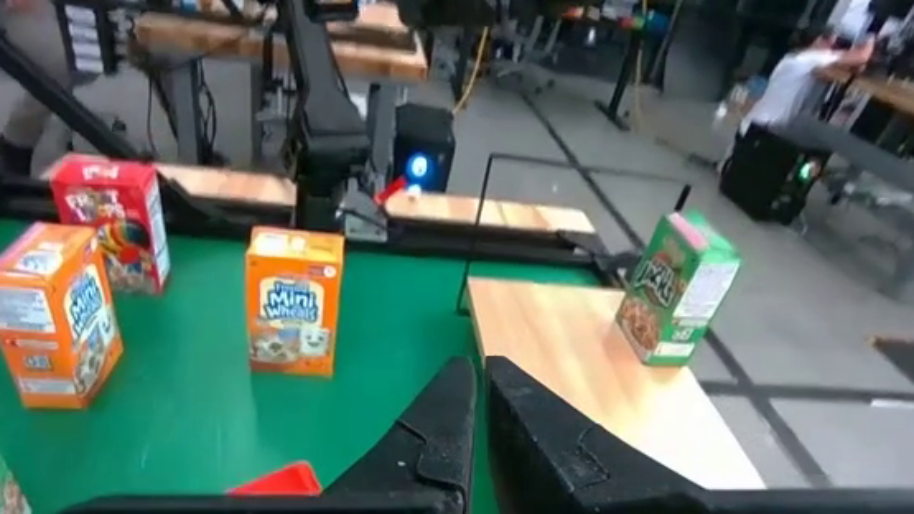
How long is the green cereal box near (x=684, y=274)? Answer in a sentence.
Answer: A ruler laid along the green cereal box near (x=684, y=274) would read about 130 millimetres.
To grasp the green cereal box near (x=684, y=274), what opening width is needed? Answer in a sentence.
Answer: To fit around the green cereal box near (x=684, y=274), the fingers should spread 76 millimetres.
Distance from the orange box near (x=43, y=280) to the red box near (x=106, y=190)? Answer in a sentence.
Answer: Taking depth into account, the red box near (x=106, y=190) and the orange box near (x=43, y=280) are 150 millimetres apart.
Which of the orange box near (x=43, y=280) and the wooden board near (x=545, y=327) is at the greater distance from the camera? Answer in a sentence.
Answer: Depth comparison of the orange box near (x=43, y=280) and the wooden board near (x=545, y=327): the farther is the wooden board.
